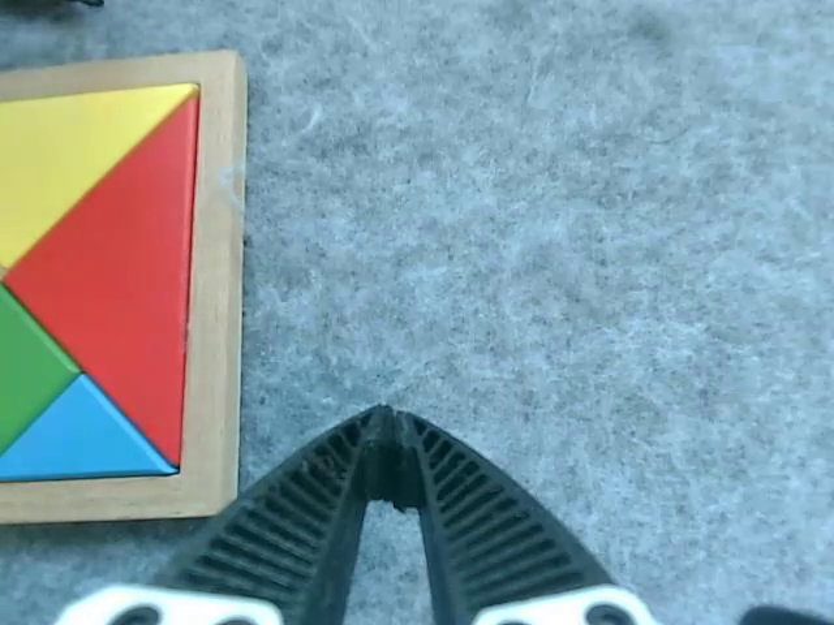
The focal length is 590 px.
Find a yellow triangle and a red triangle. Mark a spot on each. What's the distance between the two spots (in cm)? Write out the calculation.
Yellow triangle: pixel (61, 142), depth: about 15.0 cm
Red triangle: pixel (102, 280), depth: about 14.1 cm
Difference in the image plane: about 3.9 cm
Depth difference = 15.0 - 14.1 = 0.9 cm
Distance = sqrt(difference in the image plane^2 + depth difference^2) = sqrt(3.9^2 + 0.9^2) = 4.0 cm
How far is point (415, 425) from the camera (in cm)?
11.7
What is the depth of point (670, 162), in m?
0.15
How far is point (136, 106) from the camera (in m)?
0.15
